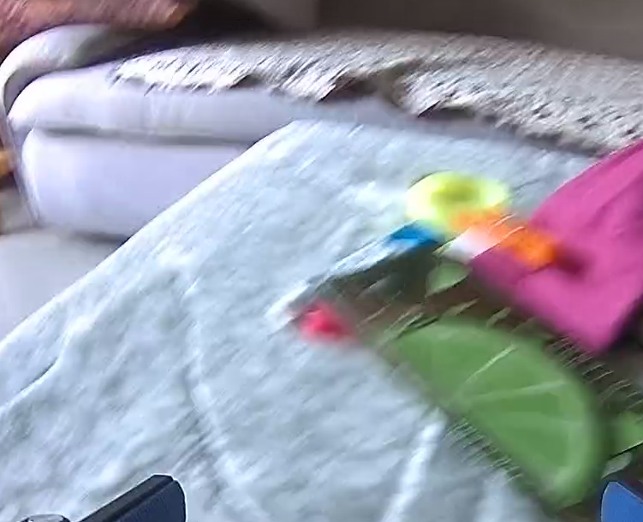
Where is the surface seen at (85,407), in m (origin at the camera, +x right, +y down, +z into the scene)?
(-0.090, 0.053, 0.226)

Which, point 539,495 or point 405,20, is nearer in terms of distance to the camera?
point 539,495

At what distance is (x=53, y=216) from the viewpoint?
113.5cm

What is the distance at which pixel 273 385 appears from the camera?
0.236 metres

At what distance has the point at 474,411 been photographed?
21.4 centimetres

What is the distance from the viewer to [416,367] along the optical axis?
0.772 feet

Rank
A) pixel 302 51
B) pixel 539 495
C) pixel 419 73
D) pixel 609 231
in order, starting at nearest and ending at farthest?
pixel 539 495 → pixel 609 231 → pixel 419 73 → pixel 302 51

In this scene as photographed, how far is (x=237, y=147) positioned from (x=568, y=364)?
0.761 m

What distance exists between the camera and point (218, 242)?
345 mm

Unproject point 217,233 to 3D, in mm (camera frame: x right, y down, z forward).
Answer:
(-58, -16, 356)

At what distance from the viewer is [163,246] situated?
0.346 metres

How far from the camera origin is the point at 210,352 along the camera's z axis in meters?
0.256

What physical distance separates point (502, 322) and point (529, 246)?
0.146 feet

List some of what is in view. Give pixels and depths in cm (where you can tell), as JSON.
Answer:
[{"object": "yellow-green ring", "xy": [455, 198]}, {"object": "pale patterned cloth", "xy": [223, 433], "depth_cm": 21.3}, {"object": "magenta folder", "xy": [617, 236], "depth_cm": 24.7}]

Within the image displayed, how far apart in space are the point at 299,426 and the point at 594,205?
15.7 centimetres

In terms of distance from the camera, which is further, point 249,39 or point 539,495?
point 249,39

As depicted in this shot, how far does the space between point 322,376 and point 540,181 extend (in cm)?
24.2

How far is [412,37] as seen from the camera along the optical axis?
116.3cm
